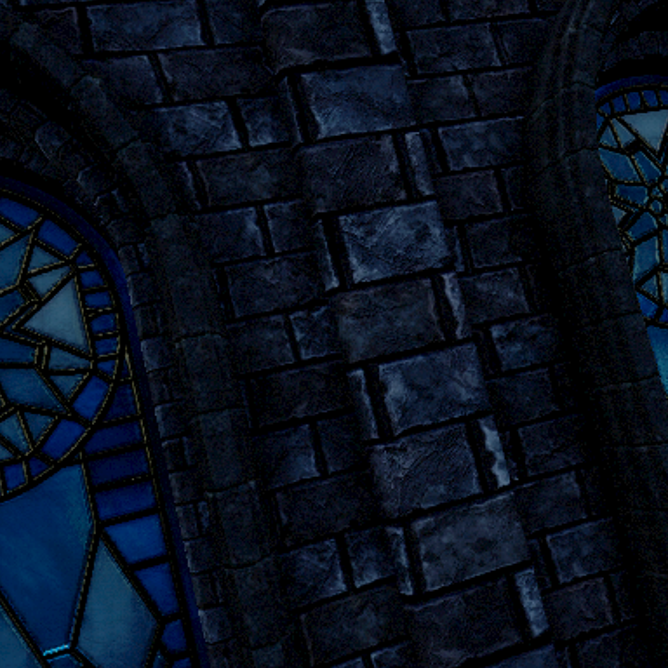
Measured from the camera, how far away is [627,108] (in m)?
2.58

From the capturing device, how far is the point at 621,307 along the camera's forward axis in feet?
5.39

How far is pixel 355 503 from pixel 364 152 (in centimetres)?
113

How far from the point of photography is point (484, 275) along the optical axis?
1901 millimetres

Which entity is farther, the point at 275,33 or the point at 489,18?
the point at 489,18

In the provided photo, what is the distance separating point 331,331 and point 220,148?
69cm

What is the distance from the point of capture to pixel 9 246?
211 centimetres

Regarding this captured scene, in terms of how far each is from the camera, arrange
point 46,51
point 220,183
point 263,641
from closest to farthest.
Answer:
point 263,641 < point 46,51 < point 220,183

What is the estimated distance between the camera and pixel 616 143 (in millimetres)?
2536

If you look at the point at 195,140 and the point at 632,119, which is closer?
the point at 195,140

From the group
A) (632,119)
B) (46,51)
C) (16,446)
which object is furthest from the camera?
(632,119)

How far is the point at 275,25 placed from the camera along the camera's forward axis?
74.4 inches

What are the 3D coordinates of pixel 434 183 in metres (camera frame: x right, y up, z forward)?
(0.35, 0.51, 1.94)

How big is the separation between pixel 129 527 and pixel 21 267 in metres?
1.02

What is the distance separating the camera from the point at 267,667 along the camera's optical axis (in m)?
1.34

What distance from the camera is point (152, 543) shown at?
78.1 inches

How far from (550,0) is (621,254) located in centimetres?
111

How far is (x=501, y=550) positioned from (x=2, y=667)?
1.70m

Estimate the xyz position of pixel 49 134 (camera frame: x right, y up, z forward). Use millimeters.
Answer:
(-832, 580, 1735)

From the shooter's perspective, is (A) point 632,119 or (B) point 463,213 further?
(A) point 632,119

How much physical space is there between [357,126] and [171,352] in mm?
939

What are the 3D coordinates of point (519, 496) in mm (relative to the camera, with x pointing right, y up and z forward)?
(616, -540, 1776)

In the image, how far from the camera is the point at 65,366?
206cm
